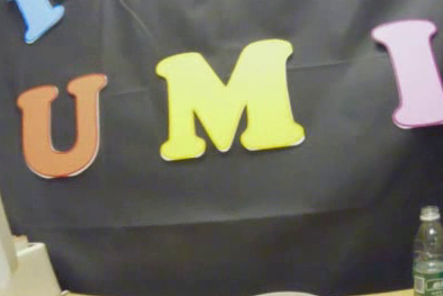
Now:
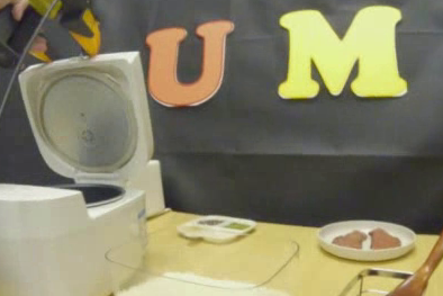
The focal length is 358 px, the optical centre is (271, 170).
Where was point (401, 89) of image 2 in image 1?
[298, 136]
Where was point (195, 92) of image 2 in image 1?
[72, 160]
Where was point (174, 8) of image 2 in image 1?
[44, 62]
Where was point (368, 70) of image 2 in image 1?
[258, 118]
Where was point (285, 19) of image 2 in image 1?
[161, 66]
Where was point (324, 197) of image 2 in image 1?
[226, 266]
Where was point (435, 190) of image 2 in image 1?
[348, 246]
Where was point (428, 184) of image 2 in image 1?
[340, 239]
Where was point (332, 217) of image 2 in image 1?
[237, 289]
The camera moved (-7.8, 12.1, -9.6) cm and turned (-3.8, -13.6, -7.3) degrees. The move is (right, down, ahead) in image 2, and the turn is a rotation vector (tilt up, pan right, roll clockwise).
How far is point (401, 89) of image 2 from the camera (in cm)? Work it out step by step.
In image 1: (298, 136)
Lens distortion: too large to triangulate
Estimated depth ≈ 89.2 cm
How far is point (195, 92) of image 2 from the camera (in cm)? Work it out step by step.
In image 1: (72, 160)
Lens distortion: too large to triangulate
Estimated depth ≈ 109.8 cm
